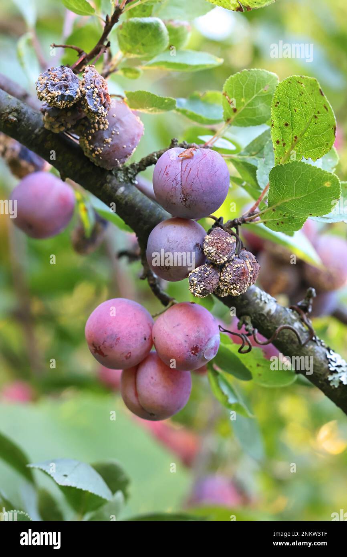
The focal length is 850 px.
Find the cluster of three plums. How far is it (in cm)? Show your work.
Location: (158, 367)
Opposite edges: (86, 323), (195, 369)
Size in the image = sqrt((195 - 86)^2 + (369 - 323)^2) = 118 px
Actual size: about 6.2 cm
Distance = focal length * actual size / size in the image = 850 * 6.2 / 118 = 44.7 cm
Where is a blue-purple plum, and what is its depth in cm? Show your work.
Location: (191, 181)
Opposite edges: (153, 181), (229, 182)
Size in the image = sqrt((229 - 153)^2 + (182 - 181)^2) = 76 px
Actual size: about 3.7 cm
Distance = focal length * actual size / size in the image = 850 * 3.7 / 76 = 41.4 cm
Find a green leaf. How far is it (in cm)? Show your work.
Location: (301, 120)
Opposite edges: (299, 75), (300, 159)
Size in the image = sqrt((300 - 299)^2 + (159 - 75)^2) = 84 px
Actual size: about 4.1 cm
Distance = focal length * actual size / size in the image = 850 * 4.1 / 84 = 41.5 cm
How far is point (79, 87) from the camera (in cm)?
42.0
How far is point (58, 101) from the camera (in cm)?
41.4
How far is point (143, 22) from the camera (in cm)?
47.0
